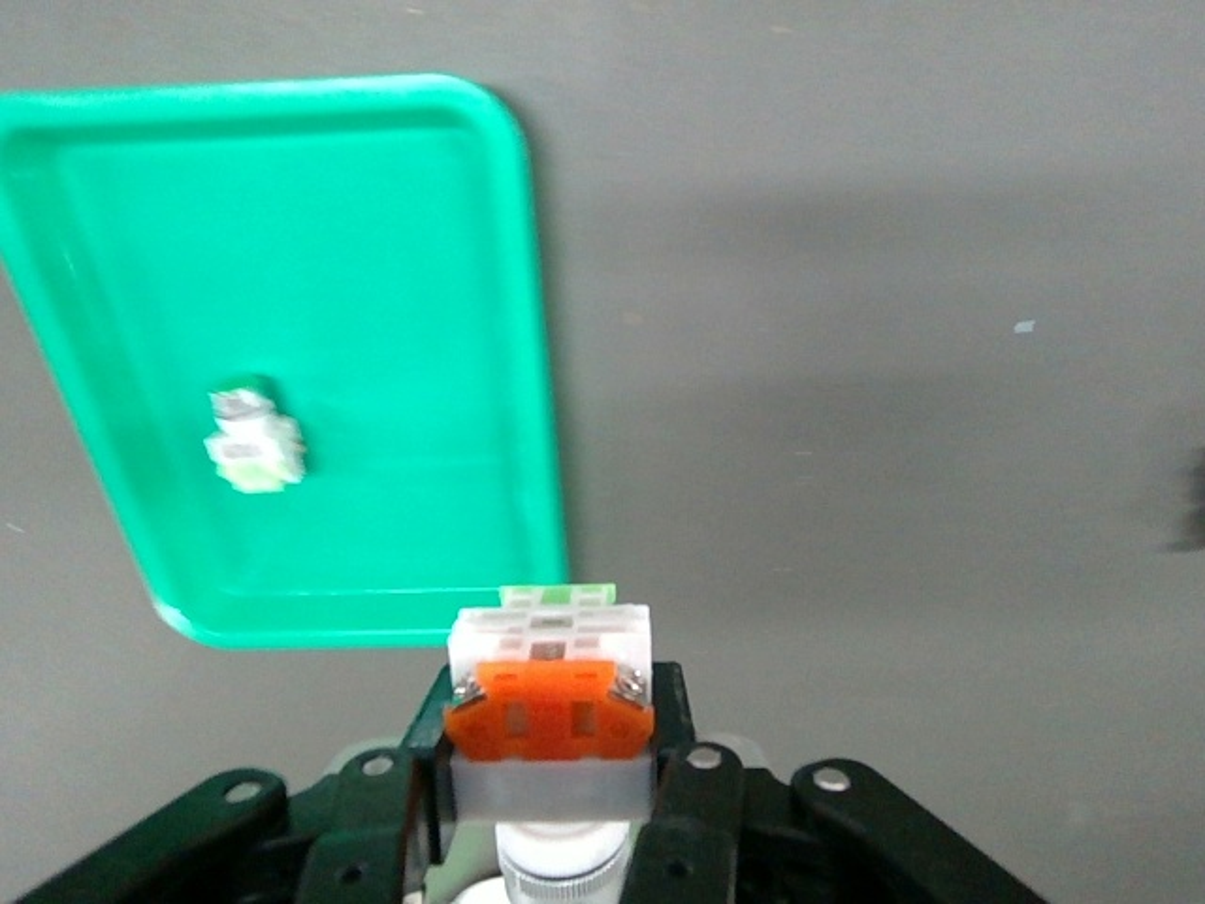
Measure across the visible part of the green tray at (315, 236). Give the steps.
Physical span: about 26.3 cm
Opposite edges: (58, 382), (542, 344)
Span in pixels = sqrt((542 - 58)^2 + (382 - 344)^2) = 485 px
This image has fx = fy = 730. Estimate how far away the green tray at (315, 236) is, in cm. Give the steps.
Depth = focal length * physical span / span in pixels = 730 * 26.3 / 485 = 39.6 cm
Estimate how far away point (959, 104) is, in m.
0.34
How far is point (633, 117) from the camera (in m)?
0.35
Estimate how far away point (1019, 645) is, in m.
0.50
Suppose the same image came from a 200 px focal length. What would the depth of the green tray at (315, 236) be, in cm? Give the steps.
Depth = focal length * physical span / span in pixels = 200 * 26.3 / 485 = 10.8 cm
